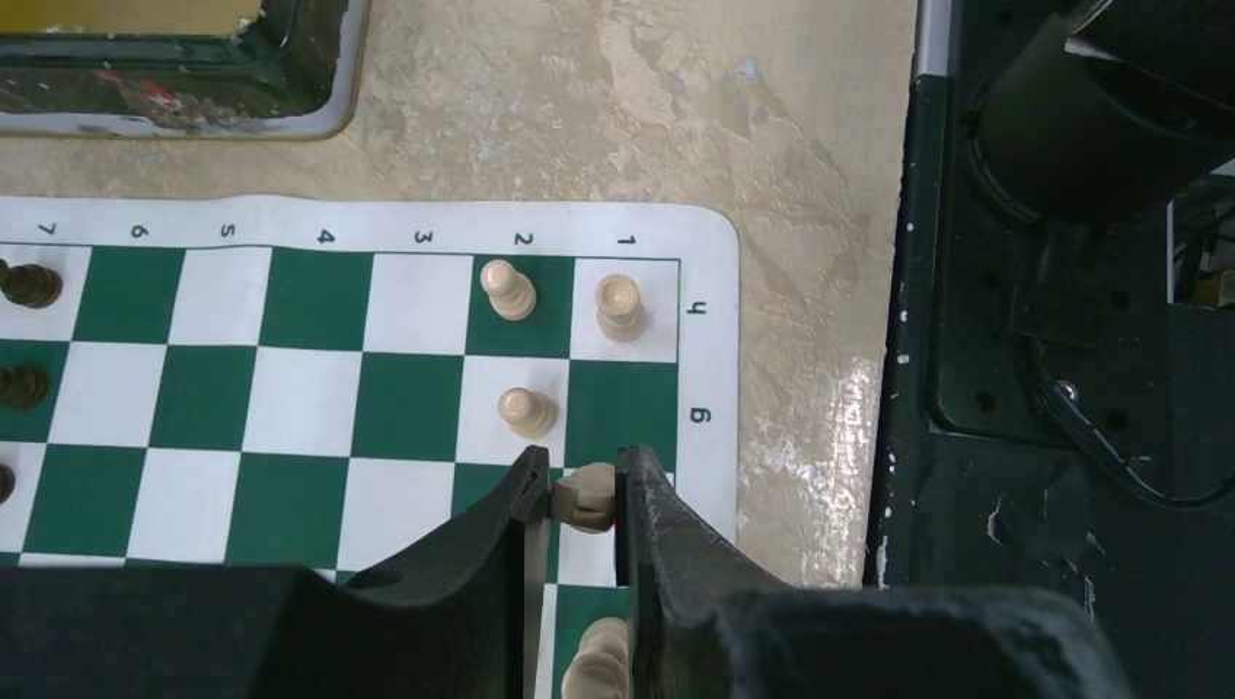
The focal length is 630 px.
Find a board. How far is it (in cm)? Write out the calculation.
Position in the image: (275, 350)
Edge pixels: (51, 389), (736, 389)
Span in the image = 736 − 51 = 685 px
True span ≈ 24.4 cm
Depth = focal length × true span ÷ span in the image = 630 × 24.4 ÷ 685 = 22.4 cm
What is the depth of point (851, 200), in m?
0.23
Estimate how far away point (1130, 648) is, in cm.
18.4
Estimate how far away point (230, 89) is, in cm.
20.9
